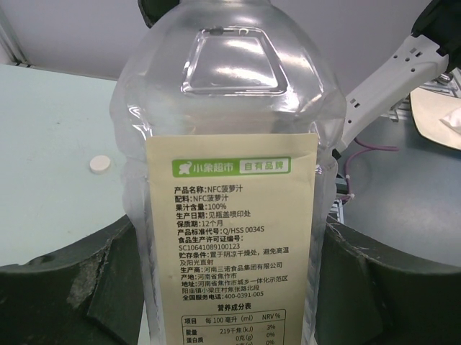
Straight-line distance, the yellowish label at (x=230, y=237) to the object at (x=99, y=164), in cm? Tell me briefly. Estimated: 53.5 centimetres.
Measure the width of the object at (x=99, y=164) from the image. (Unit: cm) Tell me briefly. 4.0 centimetres wide.
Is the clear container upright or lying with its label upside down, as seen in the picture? Upright.
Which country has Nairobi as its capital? Nairobi is the capital of Kenya.
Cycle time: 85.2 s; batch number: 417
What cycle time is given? The cycle time given is 85.2 s.
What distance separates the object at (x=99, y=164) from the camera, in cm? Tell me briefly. Approximately 55.7 centimetres.
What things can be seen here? A clear labelled bottle, dark gripper fingers, a pale tabletop, a small round white object, a white and black robot arm, and a purplish cable.
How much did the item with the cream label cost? Can't tell from the photo.
